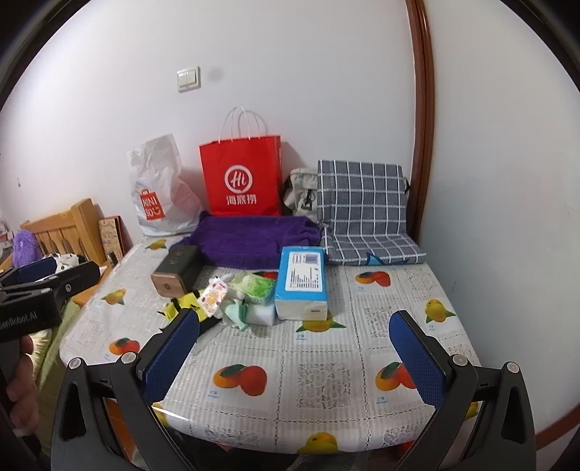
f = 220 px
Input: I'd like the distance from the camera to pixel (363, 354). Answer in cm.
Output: 31.9 cm
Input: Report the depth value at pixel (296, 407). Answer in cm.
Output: 25.1 cm
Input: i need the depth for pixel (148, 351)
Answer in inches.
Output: 2.6 in
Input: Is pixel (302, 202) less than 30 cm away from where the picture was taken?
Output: nope
